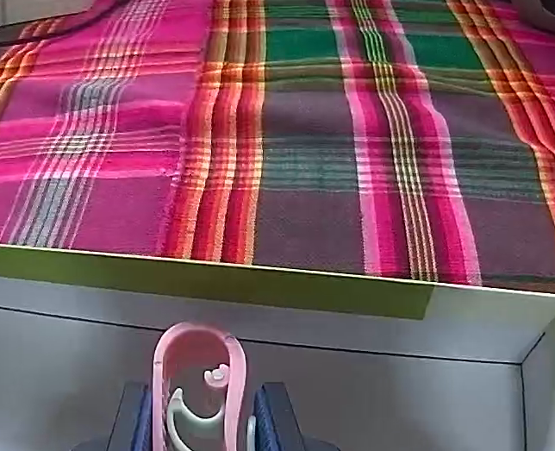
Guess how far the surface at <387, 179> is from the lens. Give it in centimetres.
19.7 cm.
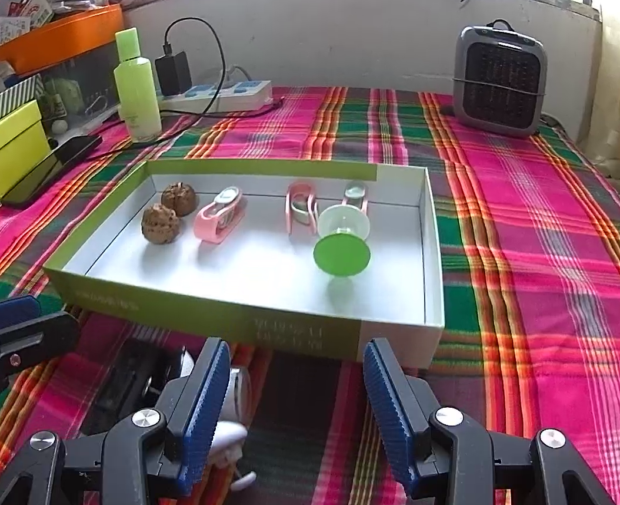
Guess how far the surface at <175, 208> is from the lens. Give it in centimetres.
27.6 cm.
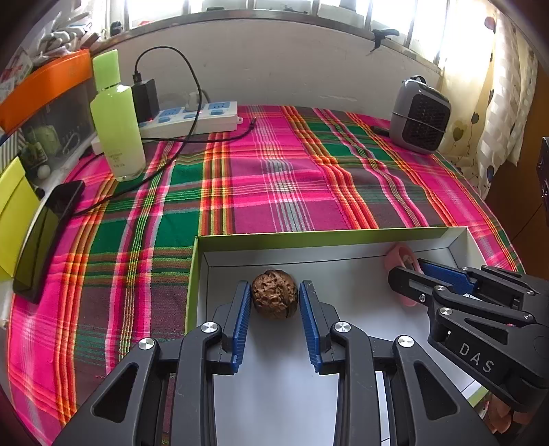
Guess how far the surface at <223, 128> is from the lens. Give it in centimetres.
27.3 cm.
